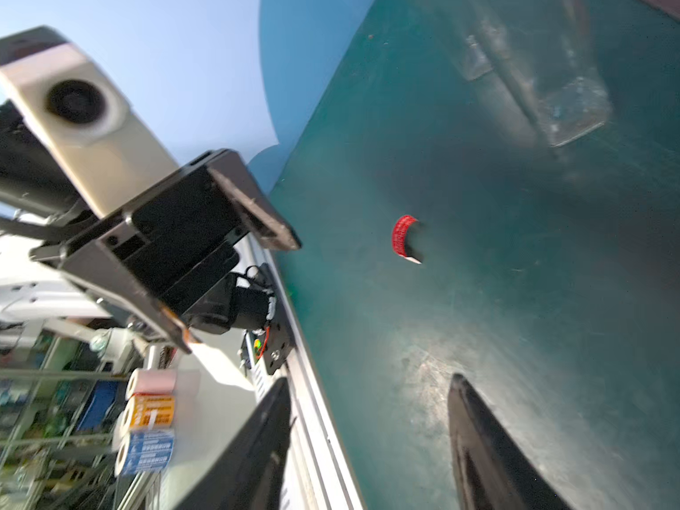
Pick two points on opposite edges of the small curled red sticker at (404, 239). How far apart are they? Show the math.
Actual size ≈ 5.0 cm
Opposite edges: (403, 216), (406, 259)
Size in pixels = √((406 − 403)² + (259 − 216)²) = 43 px
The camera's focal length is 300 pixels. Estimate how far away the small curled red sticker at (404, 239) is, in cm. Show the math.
Distance from the camera = focal length × actual size ÷ size in pixels = 300 × 5.0 ÷ 43 = 34.9 cm
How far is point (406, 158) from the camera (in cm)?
39.8
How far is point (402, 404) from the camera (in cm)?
29.4
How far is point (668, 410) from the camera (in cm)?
17.4
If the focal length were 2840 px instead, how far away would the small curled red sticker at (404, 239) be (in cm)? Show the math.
Distance from the camera = focal length × actual size ÷ size in pixels = 2840 × 5.0 ÷ 43 = 330.2 cm
